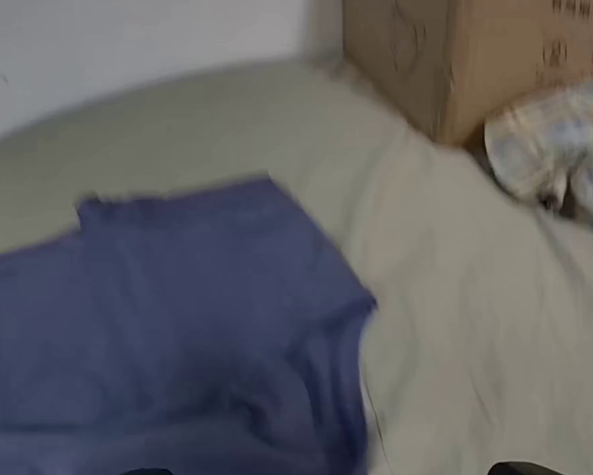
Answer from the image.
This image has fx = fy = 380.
Of the surface at (333, 111) and the surface at (152, 97), the lower depth value goes to the surface at (333, 111).
The surface at (222, 228) and the surface at (493, 92) sit about 355 millimetres from each other.
The surface at (493, 92) lies at roughly 406 millimetres from the camera.
Between the surface at (222, 228) and the surface at (314, 327), the one more in the foreground is the surface at (314, 327).
